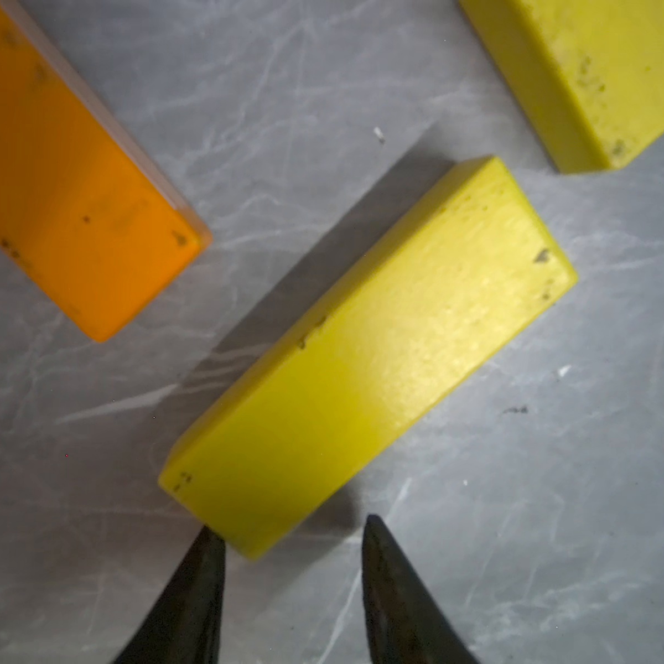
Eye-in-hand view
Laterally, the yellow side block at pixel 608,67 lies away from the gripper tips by 5.2 cm to the right.
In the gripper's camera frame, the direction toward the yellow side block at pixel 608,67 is up.
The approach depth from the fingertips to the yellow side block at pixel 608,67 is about 1.1 cm.
